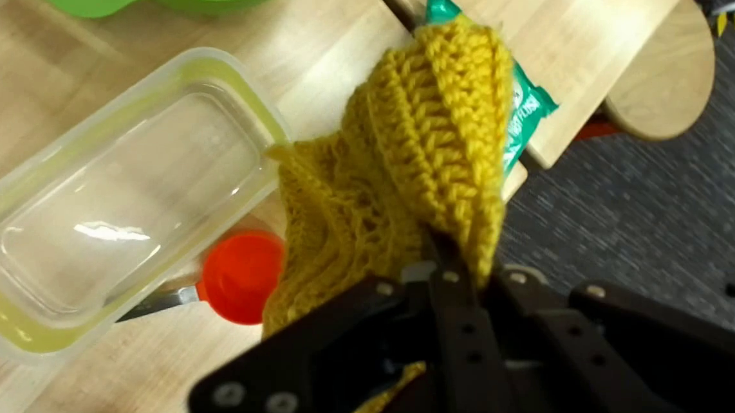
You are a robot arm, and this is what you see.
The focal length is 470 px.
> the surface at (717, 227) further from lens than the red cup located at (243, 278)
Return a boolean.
true
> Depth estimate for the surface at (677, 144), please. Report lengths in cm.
About 179.0 centimetres.
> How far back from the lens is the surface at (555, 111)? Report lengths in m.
The surface at (555, 111) sits about 0.500 metres away.
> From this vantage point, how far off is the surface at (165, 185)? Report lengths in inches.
15.1 inches, roughly.
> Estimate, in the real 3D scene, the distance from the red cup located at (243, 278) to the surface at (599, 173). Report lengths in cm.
160.6 centimetres or so.
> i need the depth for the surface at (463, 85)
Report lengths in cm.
About 15.2 centimetres from the camera.
